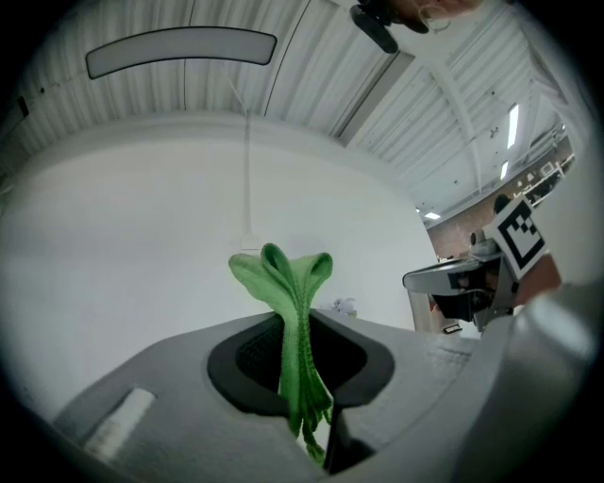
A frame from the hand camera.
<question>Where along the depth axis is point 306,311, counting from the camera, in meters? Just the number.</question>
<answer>0.096</answer>
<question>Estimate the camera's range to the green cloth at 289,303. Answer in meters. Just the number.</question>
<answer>0.097</answer>
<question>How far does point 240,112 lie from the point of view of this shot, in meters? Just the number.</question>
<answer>0.951</answer>
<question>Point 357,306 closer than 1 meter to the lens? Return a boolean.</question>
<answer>true</answer>
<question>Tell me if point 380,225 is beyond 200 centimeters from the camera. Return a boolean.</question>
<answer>false</answer>
